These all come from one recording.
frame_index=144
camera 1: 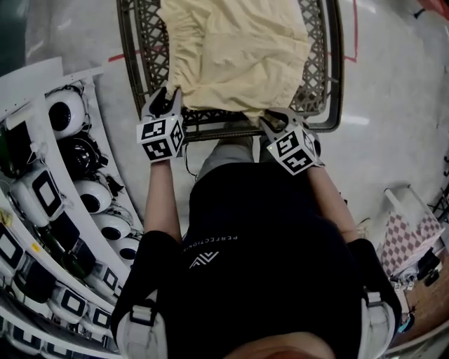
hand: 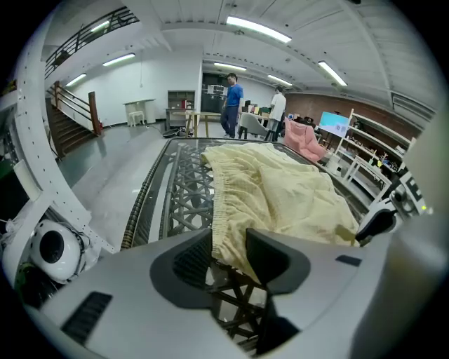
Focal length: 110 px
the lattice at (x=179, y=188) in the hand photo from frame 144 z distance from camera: 0.7 ft
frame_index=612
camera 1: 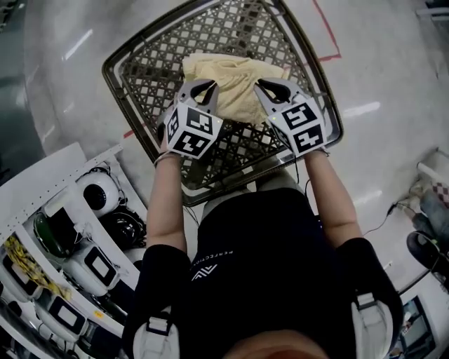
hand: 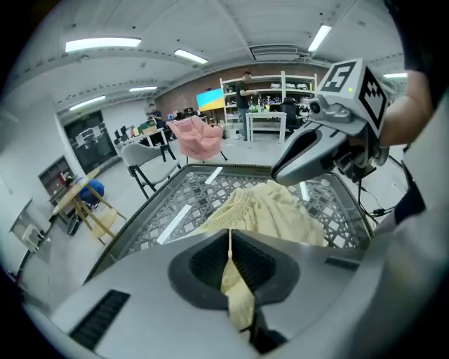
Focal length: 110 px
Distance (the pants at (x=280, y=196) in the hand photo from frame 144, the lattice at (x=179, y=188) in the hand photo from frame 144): 0.6 ft
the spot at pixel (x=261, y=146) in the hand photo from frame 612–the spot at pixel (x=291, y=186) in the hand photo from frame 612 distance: 7.8 ft
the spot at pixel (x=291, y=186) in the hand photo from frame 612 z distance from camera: 0.9 ft
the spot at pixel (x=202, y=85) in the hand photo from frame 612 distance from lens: 11.5 ft
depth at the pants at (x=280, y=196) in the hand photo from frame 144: 0.6 ft
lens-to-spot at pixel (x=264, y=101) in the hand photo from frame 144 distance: 16.0 ft
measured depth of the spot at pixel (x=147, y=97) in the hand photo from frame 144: 8.0 ft
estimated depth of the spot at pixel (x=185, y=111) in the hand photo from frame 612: 9.2 ft
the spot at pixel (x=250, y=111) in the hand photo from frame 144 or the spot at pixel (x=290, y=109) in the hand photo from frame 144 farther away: The spot at pixel (x=290, y=109) in the hand photo from frame 144
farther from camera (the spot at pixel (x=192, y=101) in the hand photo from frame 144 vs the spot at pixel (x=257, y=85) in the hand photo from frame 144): The spot at pixel (x=257, y=85) in the hand photo from frame 144
